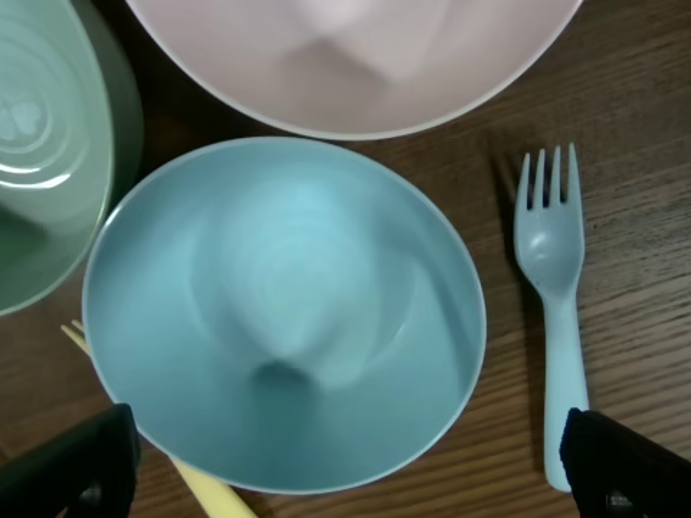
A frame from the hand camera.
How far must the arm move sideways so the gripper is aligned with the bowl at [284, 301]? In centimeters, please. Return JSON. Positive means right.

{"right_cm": -3.1}

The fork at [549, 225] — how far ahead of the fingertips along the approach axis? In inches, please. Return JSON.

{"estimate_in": 3.4}

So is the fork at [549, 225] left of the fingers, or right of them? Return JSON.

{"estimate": "right"}

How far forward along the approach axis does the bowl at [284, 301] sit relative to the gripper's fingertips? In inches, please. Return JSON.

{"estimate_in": 3.5}

